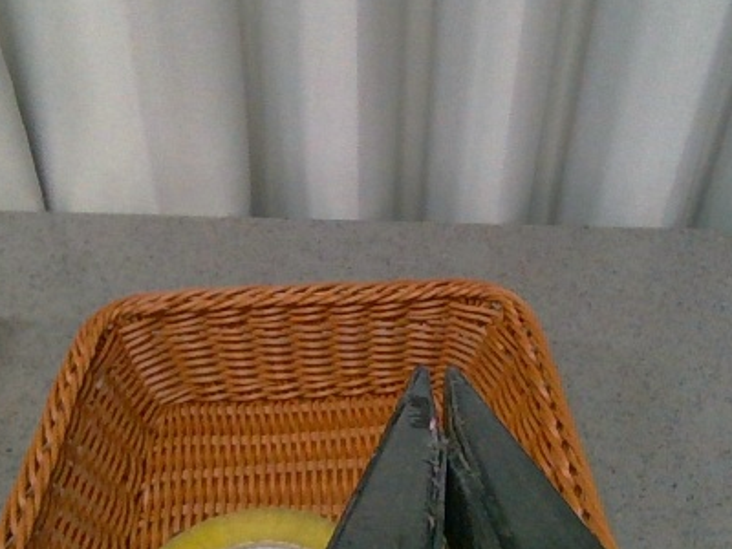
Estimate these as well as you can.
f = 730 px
**Question:** Between the surface at (650, 482) and the surface at (374, 11), what's closest to the camera?
[A] the surface at (650, 482) [B] the surface at (374, 11)
**Answer:** A

**Question:** How far back from the lens is the surface at (204, 301)?
[A] 23cm [B] 41cm [C] 13cm [D] 71cm
**Answer:** B

**Question:** From this vantage point, how far off is the surface at (165, 449)?
[A] 20cm [B] 39cm
**Answer:** B

**Question:** Find the distance between the surface at (72, 275) and the surface at (165, 449).
[A] 32cm [B] 20cm [C] 13cm
**Answer:** B

**Question:** How much is the distance from the surface at (204, 301) to the surface at (374, 11)?
[A] 24cm [B] 46cm
**Answer:** A

**Question:** Work out how far the surface at (387, 30) is from the surface at (703, 328).
[A] 30cm [B] 21cm
**Answer:** A

**Question:** From this vantage point, how far off is the surface at (72, 275)?
[A] 93cm [B] 31cm [C] 18cm [D] 54cm
**Answer:** D

**Question:** How far is the surface at (387, 30) from where the picture was taken?
[A] 85cm [B] 137cm [C] 52cm [D] 221cm
**Answer:** C

